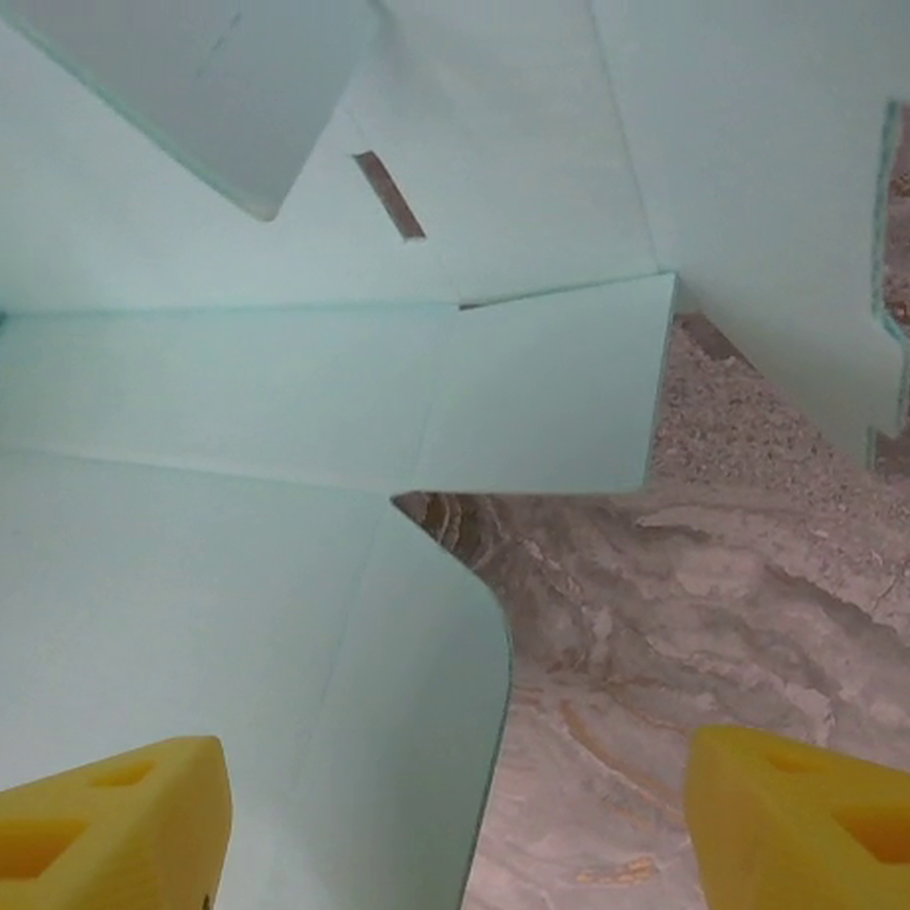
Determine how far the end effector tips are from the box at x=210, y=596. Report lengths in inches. 2.6 in
